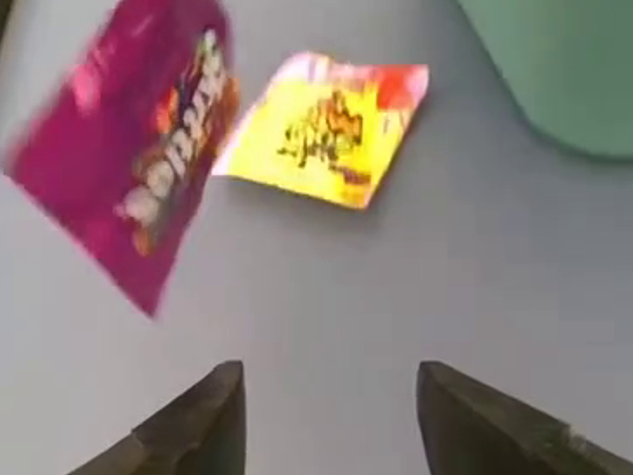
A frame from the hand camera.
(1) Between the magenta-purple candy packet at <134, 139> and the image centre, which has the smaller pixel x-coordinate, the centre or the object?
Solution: The object
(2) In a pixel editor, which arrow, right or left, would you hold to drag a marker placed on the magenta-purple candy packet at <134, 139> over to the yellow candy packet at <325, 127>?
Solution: Right
